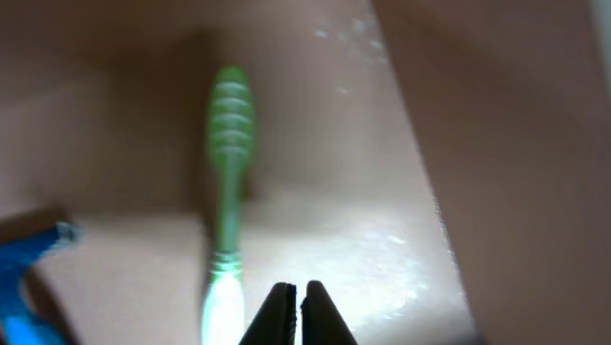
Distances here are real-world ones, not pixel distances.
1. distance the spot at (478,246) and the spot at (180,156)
The 3D distance between the spot at (478,246) and the spot at (180,156) comes to 102 millimetres.
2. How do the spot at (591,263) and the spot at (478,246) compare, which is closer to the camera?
Comparing how far the spot at (591,263) and the spot at (478,246) are from the camera, the nearer is the spot at (591,263).
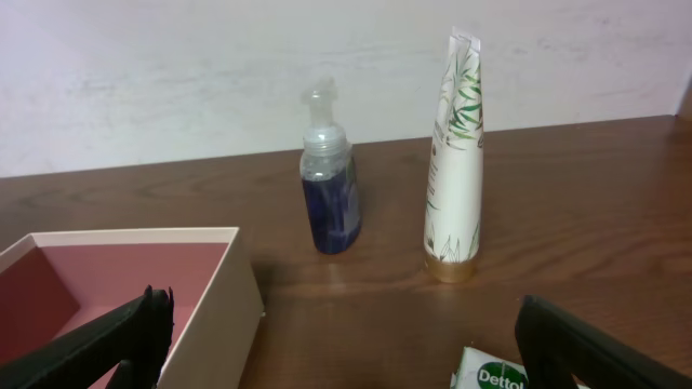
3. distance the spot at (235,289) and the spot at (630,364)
The 3D distance between the spot at (235,289) and the spot at (630,364) comes to 242 millimetres.
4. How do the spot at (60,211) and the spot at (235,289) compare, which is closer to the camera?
Comparing how far the spot at (60,211) and the spot at (235,289) are from the camera, the nearer is the spot at (235,289).
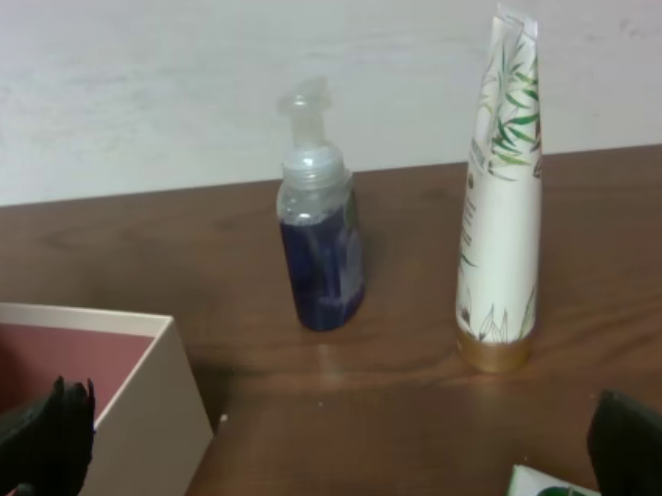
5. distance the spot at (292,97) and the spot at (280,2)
The 3D distance between the spot at (292,97) and the spot at (280,2) comes to 95 millimetres.
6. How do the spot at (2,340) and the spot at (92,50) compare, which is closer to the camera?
Comparing how far the spot at (2,340) and the spot at (92,50) are from the camera, the nearer is the spot at (2,340).
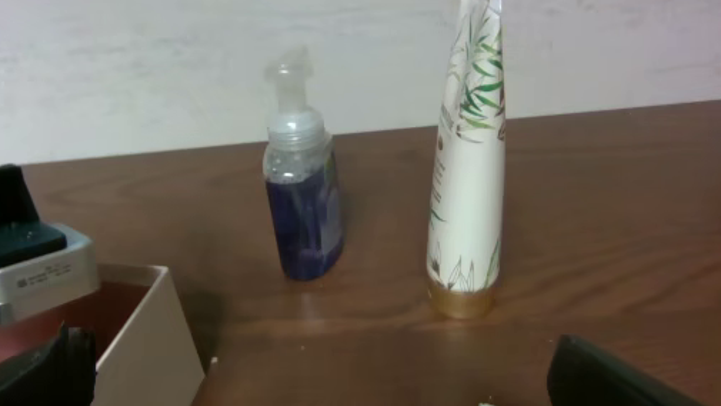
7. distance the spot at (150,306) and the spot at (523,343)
The 3D distance between the spot at (150,306) and the spot at (523,343) comes to 229 millimetres.
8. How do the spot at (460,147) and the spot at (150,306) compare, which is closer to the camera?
Comparing how far the spot at (460,147) and the spot at (150,306) are from the camera, the nearer is the spot at (150,306).
